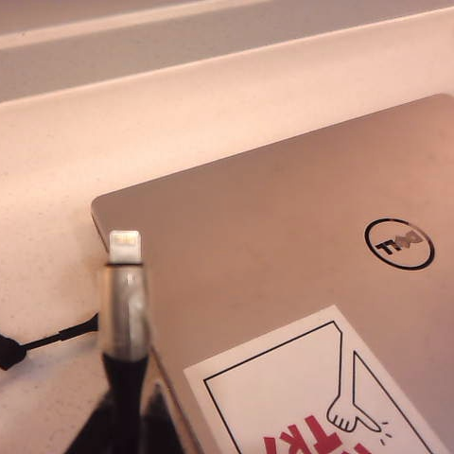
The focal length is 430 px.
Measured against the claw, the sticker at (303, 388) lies right.
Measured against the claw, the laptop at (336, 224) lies right.
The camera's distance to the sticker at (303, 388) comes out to 20.3 centimeters.
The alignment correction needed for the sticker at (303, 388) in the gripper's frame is 6.9 centimeters right and 8.5 centimeters down.
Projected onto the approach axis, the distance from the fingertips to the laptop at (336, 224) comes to 17.5 centimeters.
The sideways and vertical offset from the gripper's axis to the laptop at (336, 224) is 10.9 centimeters right and 5.0 centimeters down.
